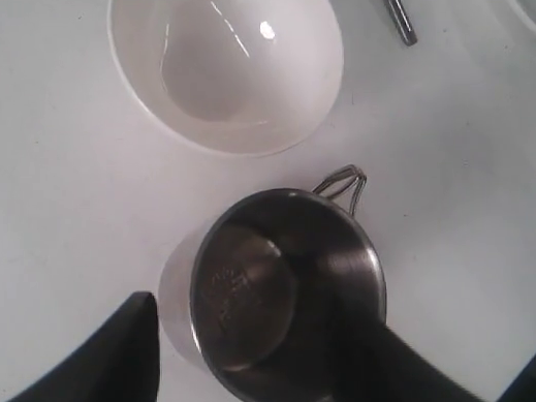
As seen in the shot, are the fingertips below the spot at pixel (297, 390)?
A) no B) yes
A
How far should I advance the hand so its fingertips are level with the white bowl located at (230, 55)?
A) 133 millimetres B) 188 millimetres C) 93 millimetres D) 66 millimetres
B
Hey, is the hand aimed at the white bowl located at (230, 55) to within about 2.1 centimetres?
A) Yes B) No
B
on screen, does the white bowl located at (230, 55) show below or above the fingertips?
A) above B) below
A
